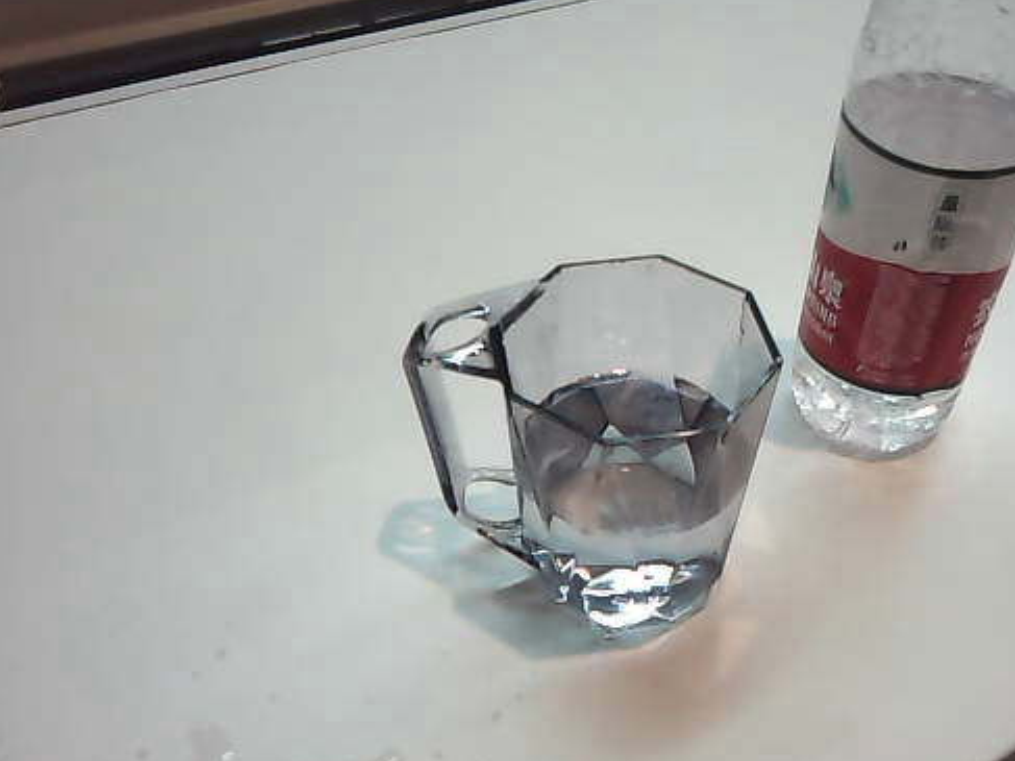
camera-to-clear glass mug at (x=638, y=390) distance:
31.0 cm.
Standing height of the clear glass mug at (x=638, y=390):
10.1 cm.
